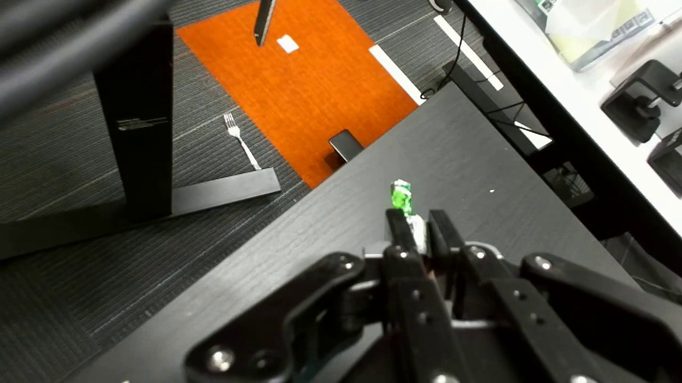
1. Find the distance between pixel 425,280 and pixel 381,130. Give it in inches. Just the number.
48.5
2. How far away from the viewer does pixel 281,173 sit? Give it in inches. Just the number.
43.4
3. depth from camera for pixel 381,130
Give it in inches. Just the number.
51.6
